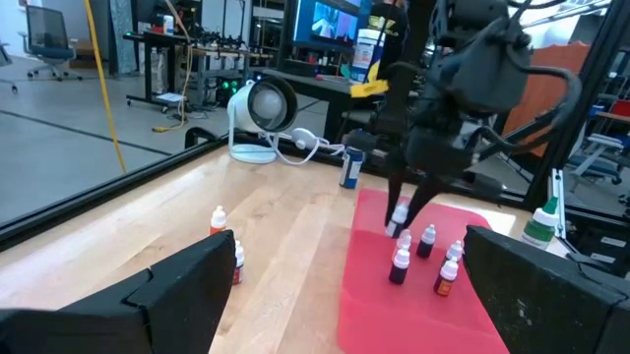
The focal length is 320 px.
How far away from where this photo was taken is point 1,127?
2.351m

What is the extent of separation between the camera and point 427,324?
0.254 m

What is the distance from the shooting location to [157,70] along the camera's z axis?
351.0cm

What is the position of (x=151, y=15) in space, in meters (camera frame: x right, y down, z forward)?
(-1.770, -1.753, 3.351)

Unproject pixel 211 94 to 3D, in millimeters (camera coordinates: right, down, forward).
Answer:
(-1202, -962, 3585)

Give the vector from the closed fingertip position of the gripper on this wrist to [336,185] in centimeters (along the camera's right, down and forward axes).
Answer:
(2.6, -0.9, 51.7)

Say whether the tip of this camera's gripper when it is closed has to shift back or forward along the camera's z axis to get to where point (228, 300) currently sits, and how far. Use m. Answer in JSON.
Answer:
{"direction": "forward", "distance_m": 0.202}

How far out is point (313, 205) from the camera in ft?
1.748

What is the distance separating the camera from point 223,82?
3.548 m

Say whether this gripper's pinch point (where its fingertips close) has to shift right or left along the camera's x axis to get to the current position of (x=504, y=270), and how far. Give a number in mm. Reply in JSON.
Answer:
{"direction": "right", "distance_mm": 40}

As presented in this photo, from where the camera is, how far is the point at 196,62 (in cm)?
347.2

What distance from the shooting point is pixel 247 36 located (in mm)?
3797

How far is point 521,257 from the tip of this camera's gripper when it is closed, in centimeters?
5.1

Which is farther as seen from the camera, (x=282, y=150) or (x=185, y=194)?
(x=282, y=150)

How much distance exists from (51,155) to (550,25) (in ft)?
13.902

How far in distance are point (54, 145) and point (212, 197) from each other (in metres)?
2.473

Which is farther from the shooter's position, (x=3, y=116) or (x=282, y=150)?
(x=3, y=116)

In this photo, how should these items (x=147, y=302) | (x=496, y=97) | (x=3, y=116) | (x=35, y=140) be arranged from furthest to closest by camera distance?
(x=3, y=116)
(x=35, y=140)
(x=496, y=97)
(x=147, y=302)

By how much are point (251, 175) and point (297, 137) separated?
0.604 feet

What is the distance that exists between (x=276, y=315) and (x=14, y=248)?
0.904ft

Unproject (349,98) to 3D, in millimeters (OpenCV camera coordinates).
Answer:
(104, -262, 1026)

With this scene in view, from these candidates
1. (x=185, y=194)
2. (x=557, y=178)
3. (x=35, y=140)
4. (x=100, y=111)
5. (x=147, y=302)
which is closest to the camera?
(x=147, y=302)

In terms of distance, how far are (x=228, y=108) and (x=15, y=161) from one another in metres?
2.130

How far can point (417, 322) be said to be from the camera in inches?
9.96

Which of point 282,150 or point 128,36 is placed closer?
point 282,150

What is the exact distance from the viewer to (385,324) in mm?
259

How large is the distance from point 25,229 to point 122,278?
0.132 m
